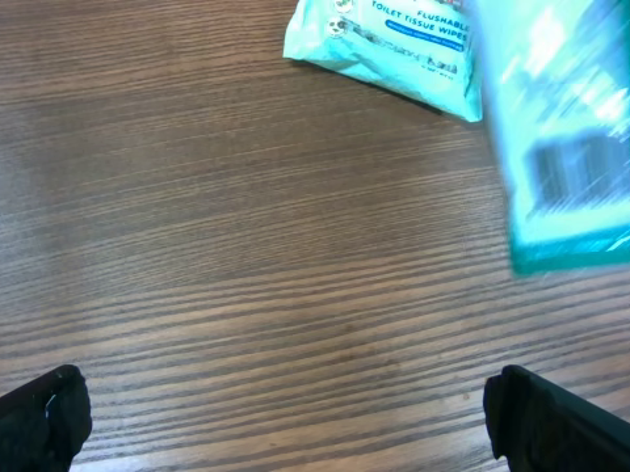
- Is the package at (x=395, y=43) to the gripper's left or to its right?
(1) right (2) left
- (1)
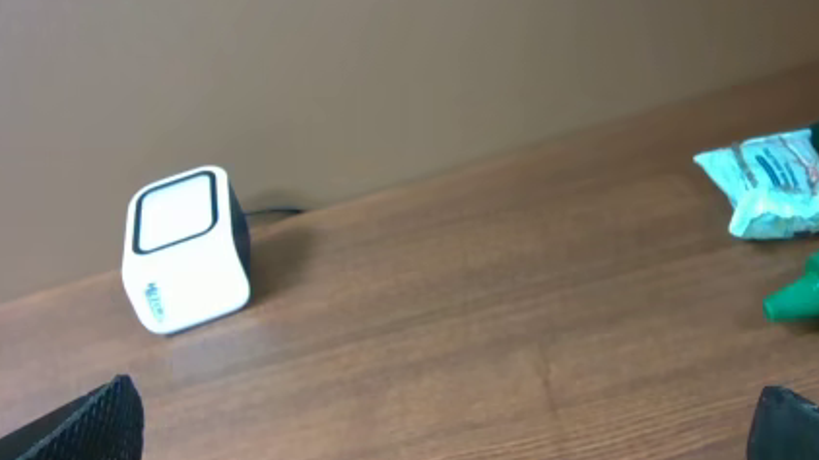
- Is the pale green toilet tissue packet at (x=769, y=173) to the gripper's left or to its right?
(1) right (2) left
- (1)
